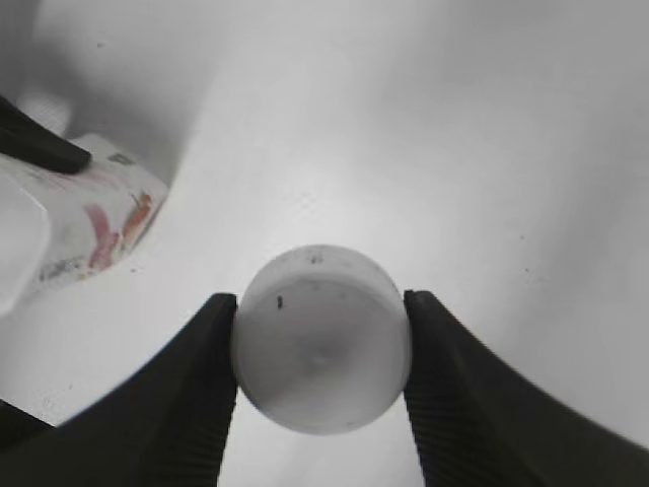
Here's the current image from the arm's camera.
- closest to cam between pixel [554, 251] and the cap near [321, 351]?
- The cap near [321, 351]
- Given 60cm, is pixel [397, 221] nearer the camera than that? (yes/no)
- Yes
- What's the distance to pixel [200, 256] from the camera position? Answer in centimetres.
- 27.1cm
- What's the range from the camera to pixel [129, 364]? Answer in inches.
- 11.7in
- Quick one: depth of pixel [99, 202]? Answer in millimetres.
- 204mm
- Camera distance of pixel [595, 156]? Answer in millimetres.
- 230mm
